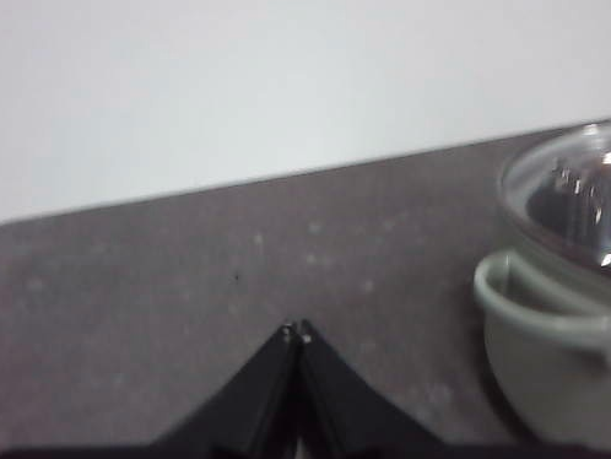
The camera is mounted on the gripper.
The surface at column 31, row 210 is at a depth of 0.761 metres.
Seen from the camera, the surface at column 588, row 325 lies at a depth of 0.233 metres.
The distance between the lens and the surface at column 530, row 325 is 0.239 metres.
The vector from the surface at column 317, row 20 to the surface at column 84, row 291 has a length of 0.443 metres.
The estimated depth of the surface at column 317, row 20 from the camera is 0.725 metres.
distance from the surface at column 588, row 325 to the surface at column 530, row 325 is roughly 0.022 metres
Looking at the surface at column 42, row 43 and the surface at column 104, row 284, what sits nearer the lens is the surface at column 104, row 284.
